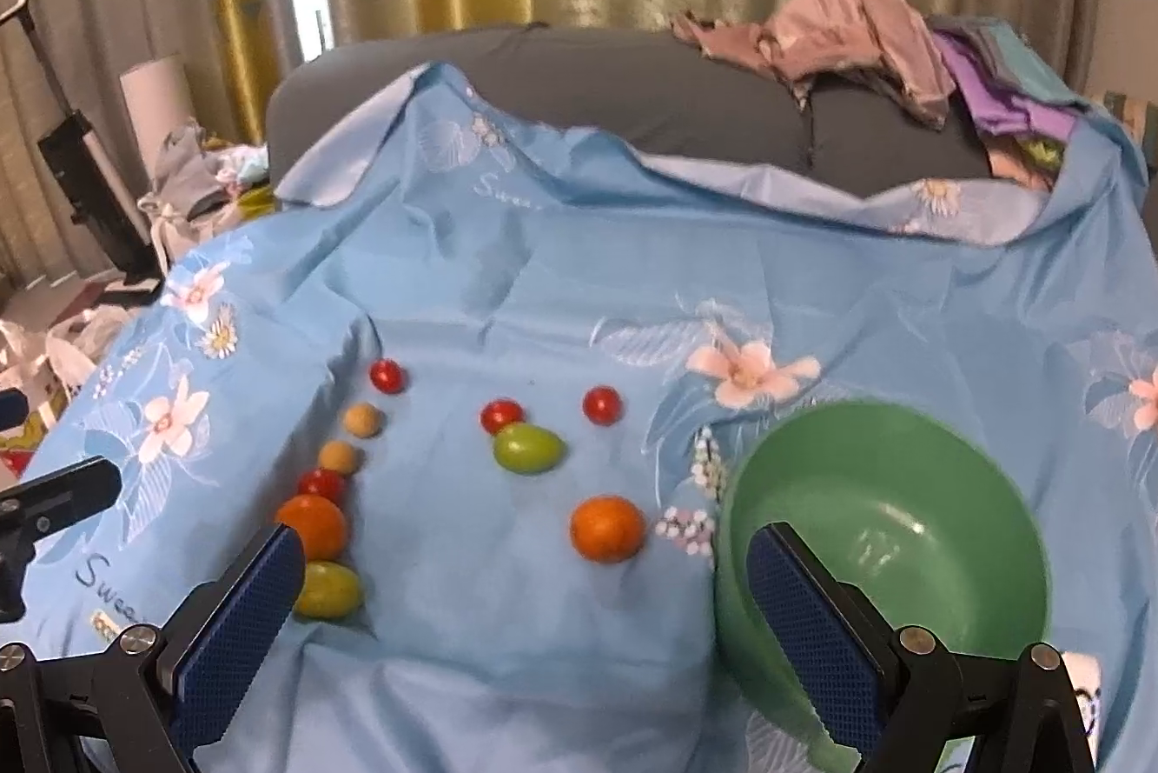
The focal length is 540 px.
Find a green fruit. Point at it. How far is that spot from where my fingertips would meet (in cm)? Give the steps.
Where the fingertips would meet: pixel (531, 518), depth ≈ 12.9 cm
Green fruit: pixel (522, 448), depth ≈ 33.9 cm
Forward = object depth - fingertip depth = 33.9 - 12.9 = 21.0 cm
Right of the fingertips ≈ -0.4 cm
Down from the fingertips ≈ 1.3 cm
Distance = sqrt(forward^2 + right^2 + down^2) = sqrt(21.0^2 + (-0.4)^2 + 1.3^2) = 21.0 cm
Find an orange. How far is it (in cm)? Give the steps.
Pixel: (605, 526)
Edges: (570, 529), (645, 529)
Size in the image = 645 - 570 = 75 px
True size ≈ 4.2 cm
Distance from the camera = focal length * true size / size in the image = 540 * 4.2 / 75 = 30.2 cm
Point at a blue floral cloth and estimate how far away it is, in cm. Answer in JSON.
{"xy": [522, 723], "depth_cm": 21.4}
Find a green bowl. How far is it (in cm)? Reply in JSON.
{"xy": [899, 506], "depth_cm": 28.5}
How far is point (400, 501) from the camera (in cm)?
34.1
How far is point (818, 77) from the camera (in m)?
0.540
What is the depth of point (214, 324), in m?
0.488
